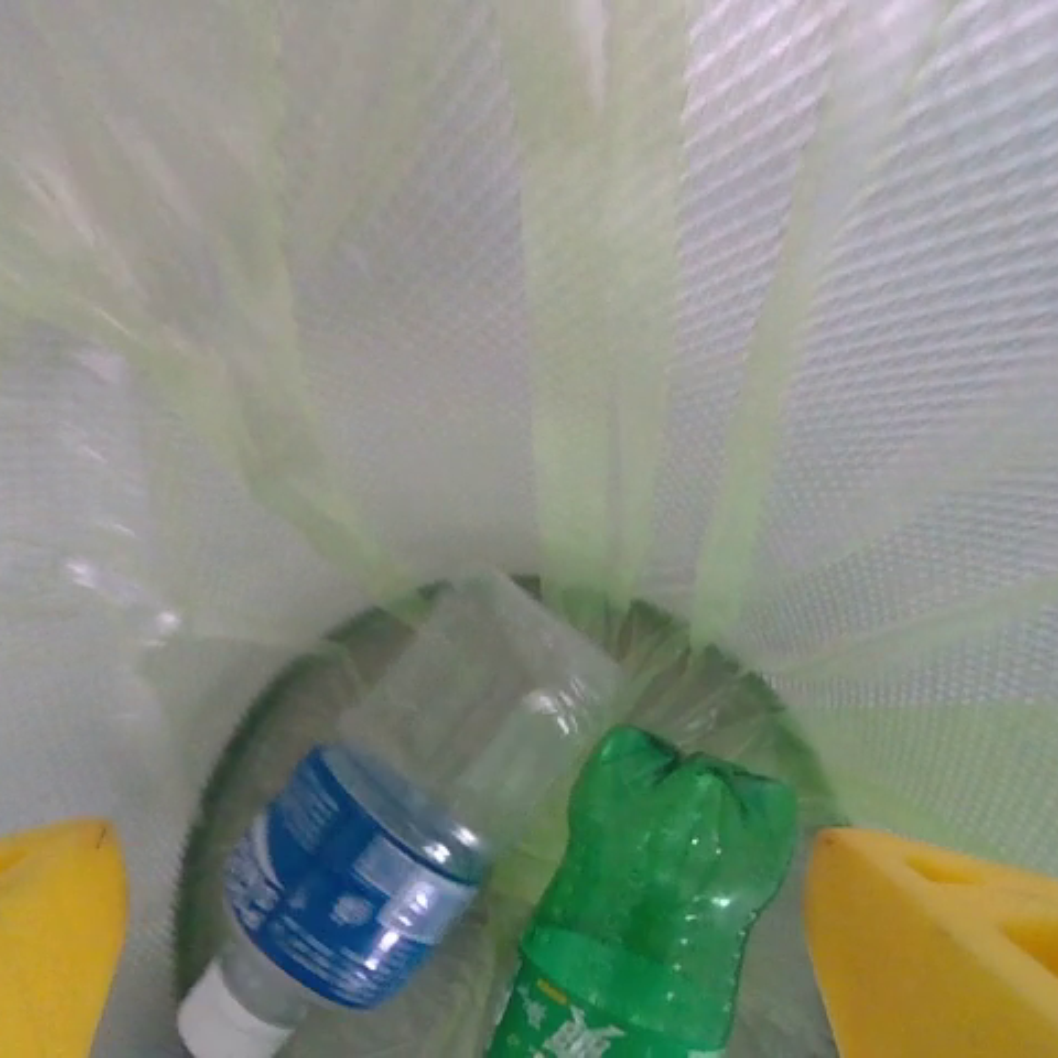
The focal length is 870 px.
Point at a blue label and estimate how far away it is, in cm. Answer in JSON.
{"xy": [344, 909], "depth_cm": 22.1}
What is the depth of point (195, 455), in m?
0.147
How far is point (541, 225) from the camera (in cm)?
10.7
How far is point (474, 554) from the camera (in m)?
0.250
